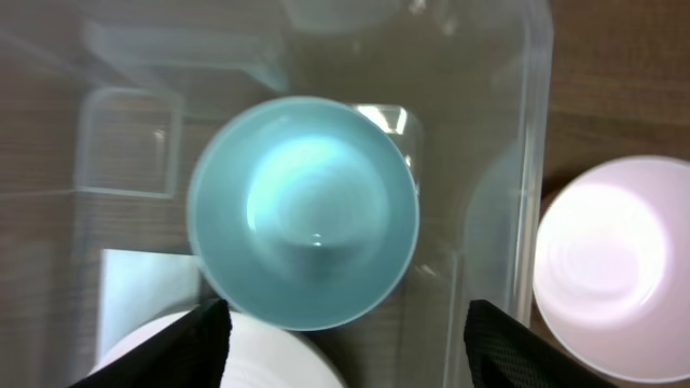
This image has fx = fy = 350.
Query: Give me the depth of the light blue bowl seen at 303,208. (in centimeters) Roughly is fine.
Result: around 22 cm
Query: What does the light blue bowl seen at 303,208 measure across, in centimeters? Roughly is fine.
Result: around 12 cm
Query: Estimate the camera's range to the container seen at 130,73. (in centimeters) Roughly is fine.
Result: around 25 cm
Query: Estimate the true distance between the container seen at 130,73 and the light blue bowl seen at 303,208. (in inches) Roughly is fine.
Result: around 6 in
